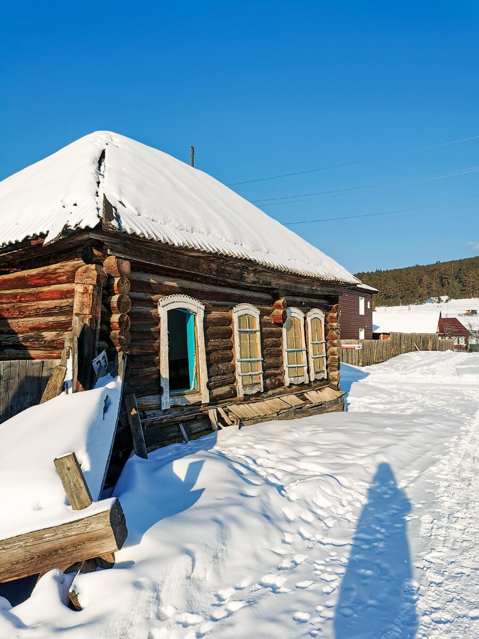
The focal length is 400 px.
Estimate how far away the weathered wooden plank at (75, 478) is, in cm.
234.4
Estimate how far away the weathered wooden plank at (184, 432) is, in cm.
611.7
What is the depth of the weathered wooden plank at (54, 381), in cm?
353.9
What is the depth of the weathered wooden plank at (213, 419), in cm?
669.5
